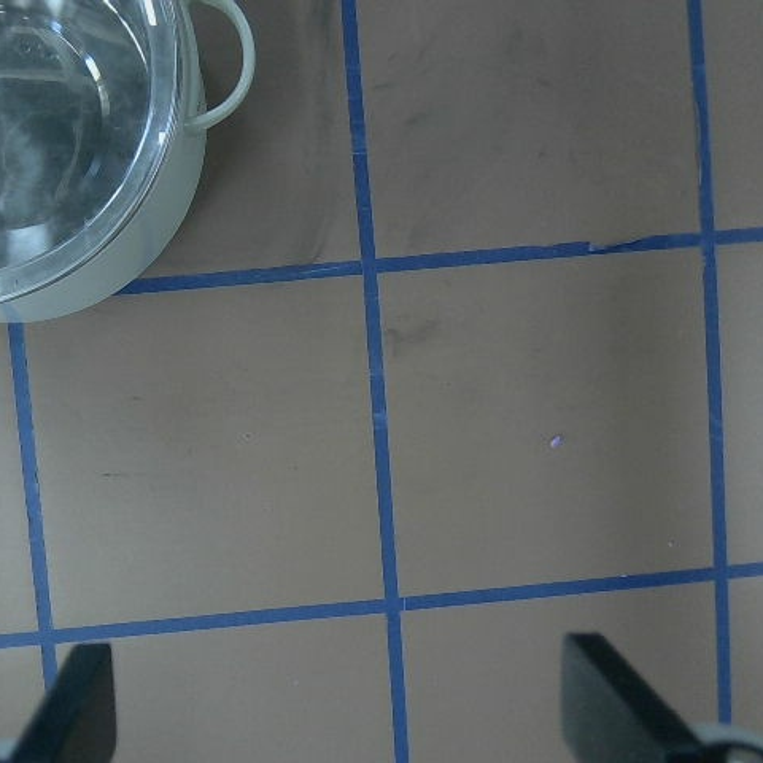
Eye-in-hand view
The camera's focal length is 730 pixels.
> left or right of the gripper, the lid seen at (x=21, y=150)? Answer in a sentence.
The lateral correction needed for the lid seen at (x=21, y=150) is to the left.
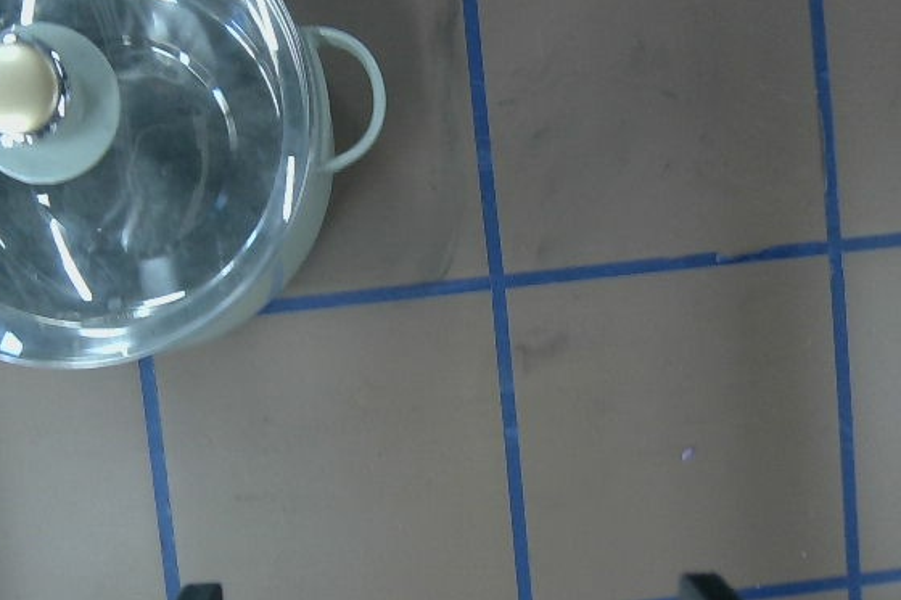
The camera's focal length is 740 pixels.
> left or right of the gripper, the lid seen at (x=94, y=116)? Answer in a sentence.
The lateral correction needed for the lid seen at (x=94, y=116) is to the left.
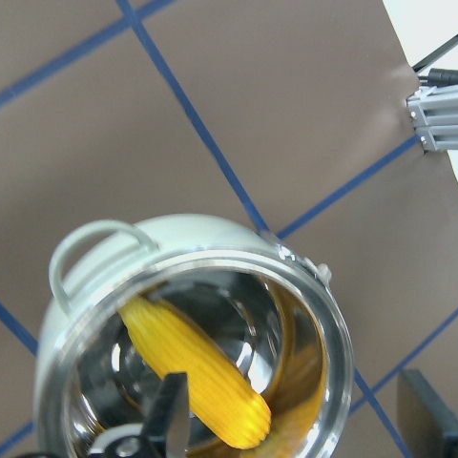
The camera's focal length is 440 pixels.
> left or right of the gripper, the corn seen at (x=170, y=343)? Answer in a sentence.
The lateral correction needed for the corn seen at (x=170, y=343) is to the left.
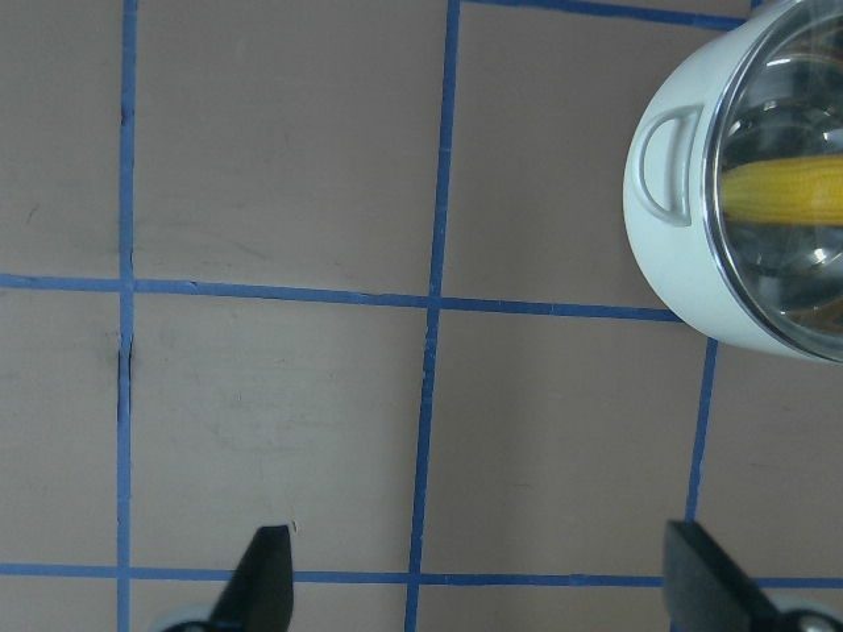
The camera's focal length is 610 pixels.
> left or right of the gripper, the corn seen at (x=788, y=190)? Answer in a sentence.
The lateral correction needed for the corn seen at (x=788, y=190) is to the right.
